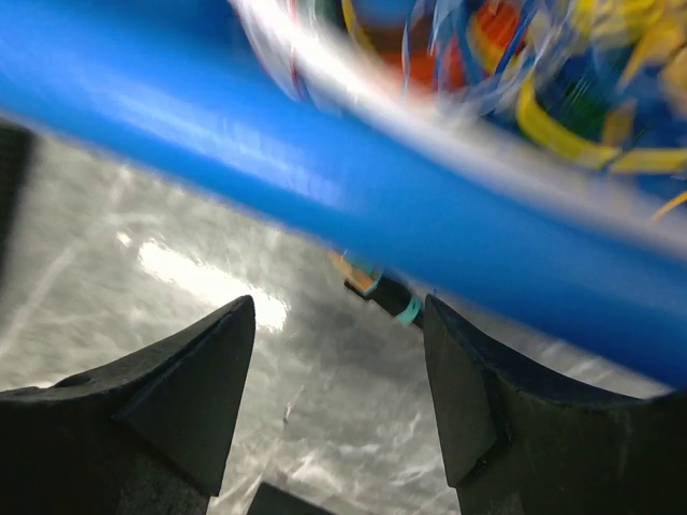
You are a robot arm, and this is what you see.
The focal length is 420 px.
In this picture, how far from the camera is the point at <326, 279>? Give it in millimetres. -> 183
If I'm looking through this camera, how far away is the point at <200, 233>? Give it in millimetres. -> 184
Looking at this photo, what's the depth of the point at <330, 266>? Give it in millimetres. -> 182
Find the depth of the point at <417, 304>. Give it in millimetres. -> 172
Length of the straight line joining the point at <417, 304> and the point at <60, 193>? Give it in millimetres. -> 164
